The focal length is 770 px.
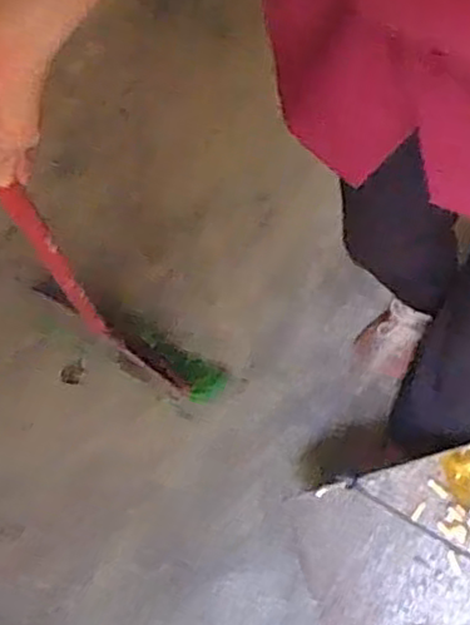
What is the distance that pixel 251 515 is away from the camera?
44.55 inches

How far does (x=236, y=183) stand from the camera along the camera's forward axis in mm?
1332

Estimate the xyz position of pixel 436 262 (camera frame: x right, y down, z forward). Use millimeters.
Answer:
(233, -58, 881)

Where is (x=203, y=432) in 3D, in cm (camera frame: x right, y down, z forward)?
(-4.7, 18.3, 118.4)

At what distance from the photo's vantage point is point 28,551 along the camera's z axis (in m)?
1.145

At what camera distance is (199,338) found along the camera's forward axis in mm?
1285

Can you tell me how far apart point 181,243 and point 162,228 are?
0.046 meters

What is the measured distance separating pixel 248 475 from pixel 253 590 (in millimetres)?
162

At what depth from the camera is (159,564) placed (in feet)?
3.629

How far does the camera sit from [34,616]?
1.129m

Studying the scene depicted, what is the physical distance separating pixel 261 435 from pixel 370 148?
718 millimetres

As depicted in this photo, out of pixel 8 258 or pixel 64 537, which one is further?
pixel 8 258

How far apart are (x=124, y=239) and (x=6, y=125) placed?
739mm

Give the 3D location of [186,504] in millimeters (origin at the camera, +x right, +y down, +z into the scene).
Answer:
(-71, 281, 1141)

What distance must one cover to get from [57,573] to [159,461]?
214 millimetres

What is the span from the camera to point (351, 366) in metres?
1.193

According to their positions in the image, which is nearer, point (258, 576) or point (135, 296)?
point (258, 576)

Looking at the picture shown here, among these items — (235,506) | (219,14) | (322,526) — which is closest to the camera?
(322,526)

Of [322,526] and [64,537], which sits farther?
[64,537]

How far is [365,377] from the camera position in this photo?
3.881 feet

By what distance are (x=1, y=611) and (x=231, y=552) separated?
0.333 meters

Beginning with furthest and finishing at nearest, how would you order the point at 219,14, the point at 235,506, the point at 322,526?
the point at 219,14, the point at 235,506, the point at 322,526

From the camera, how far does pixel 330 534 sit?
1000 millimetres
